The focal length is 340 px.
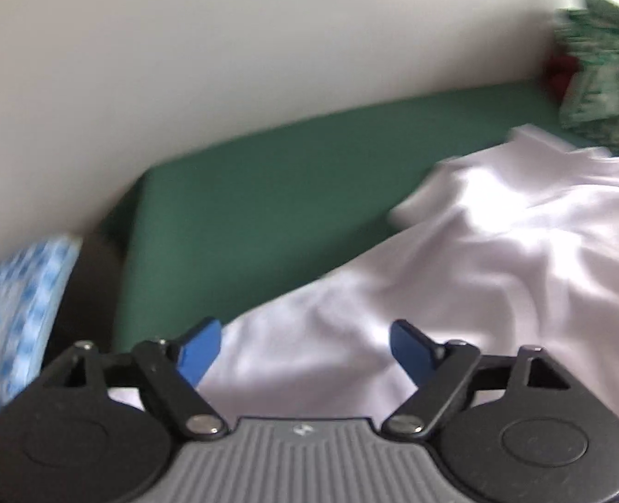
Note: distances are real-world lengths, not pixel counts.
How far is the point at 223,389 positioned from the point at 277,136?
10.71 inches

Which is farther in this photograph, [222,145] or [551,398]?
[222,145]

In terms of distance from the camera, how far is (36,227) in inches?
14.12

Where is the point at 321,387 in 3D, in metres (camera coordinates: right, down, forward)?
(0.006, 0.069, 0.165)

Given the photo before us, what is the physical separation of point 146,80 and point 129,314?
0.792 ft

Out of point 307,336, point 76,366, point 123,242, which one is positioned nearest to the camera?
point 76,366

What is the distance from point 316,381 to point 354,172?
0.187m

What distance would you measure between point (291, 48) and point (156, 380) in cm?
34.9

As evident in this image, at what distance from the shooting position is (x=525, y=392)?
66 millimetres

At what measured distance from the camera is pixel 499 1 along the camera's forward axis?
0.314 metres

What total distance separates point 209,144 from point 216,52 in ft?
0.352

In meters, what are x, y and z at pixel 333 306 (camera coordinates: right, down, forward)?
(0.014, 0.031, 0.194)

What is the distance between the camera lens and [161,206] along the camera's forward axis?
1.007 feet

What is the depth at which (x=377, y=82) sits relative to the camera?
1.211 feet

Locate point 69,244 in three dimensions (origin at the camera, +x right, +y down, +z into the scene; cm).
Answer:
(-27.6, -0.6, 32.7)

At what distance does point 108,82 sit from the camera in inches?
11.30

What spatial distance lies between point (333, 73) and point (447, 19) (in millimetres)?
167

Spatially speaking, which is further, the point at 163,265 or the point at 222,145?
the point at 222,145

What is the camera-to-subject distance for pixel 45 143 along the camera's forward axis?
0.300m

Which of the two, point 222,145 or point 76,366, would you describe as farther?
point 222,145

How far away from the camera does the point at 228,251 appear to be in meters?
0.249

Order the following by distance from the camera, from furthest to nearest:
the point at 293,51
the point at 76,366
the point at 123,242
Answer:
1. the point at 123,242
2. the point at 293,51
3. the point at 76,366

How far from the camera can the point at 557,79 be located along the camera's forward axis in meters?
0.368
